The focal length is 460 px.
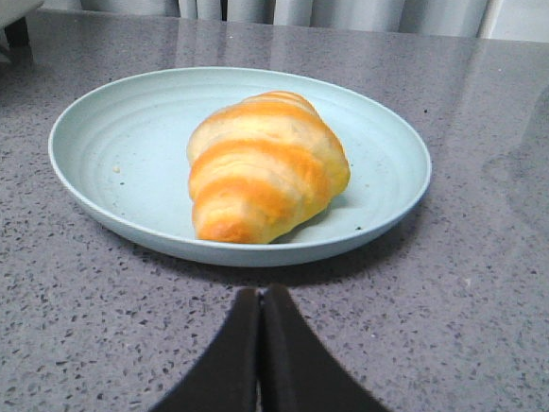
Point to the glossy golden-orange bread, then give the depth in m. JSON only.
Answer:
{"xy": [265, 167], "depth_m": 0.203}

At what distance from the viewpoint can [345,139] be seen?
30.7 cm

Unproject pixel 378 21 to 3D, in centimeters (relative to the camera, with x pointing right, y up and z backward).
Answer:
(12.6, 22.4, -56.8)

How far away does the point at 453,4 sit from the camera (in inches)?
22.39

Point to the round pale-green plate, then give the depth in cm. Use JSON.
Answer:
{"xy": [111, 148], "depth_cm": 26.7}

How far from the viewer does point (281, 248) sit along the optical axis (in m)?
0.178

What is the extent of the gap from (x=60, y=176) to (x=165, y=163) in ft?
0.239

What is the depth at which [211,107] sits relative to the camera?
0.325 meters

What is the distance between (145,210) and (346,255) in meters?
0.099

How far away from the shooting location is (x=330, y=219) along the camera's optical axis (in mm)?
238

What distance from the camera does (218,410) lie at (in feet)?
0.216

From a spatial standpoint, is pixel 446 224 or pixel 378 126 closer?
pixel 446 224

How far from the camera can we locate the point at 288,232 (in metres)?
0.225

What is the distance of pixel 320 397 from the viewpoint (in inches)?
2.77

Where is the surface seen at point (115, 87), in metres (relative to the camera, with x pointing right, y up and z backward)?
(-0.099, 0.074, -0.286)

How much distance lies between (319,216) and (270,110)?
6.0 centimetres

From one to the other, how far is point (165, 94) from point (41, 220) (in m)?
0.132

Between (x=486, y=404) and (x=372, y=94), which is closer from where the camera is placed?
(x=486, y=404)

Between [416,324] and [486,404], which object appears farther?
[416,324]
